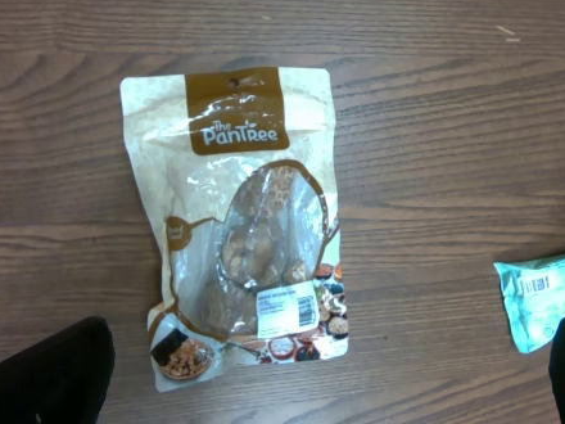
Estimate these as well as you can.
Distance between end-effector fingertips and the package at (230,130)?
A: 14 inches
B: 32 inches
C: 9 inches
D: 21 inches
C
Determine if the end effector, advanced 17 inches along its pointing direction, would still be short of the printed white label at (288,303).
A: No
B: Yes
A
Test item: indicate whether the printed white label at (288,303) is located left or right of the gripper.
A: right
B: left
B
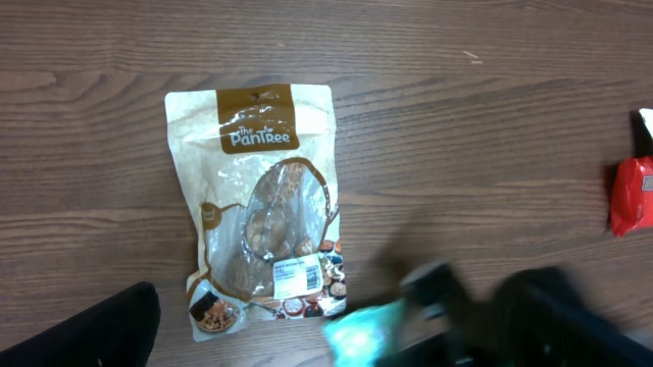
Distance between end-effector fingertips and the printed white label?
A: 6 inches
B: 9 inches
B
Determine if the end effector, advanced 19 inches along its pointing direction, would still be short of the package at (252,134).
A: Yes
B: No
B
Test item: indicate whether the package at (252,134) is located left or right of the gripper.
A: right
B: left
B
